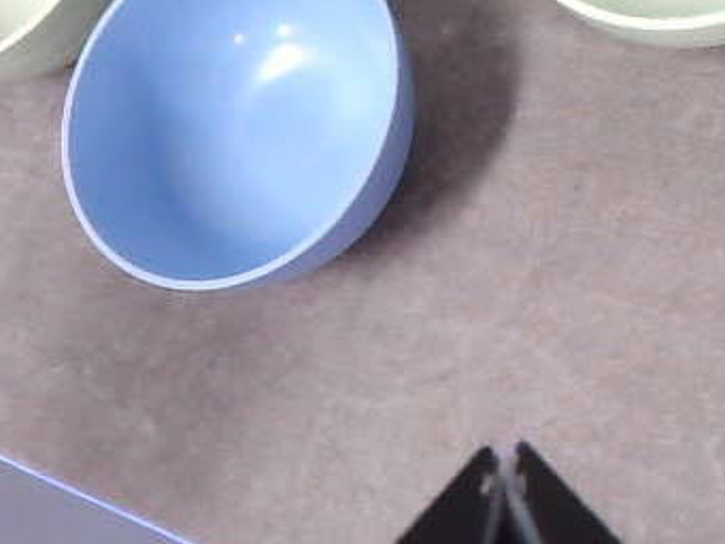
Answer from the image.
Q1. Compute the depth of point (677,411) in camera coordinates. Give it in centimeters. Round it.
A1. 31 cm.

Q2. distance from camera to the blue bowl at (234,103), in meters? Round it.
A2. The depth is 0.41 m.

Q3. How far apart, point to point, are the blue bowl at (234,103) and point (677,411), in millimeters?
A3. About 219 mm, straight-line.

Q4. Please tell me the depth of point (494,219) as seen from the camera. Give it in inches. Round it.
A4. Somewhere near 14 in.

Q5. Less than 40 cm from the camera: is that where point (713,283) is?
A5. yes

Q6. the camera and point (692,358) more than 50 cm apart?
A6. no

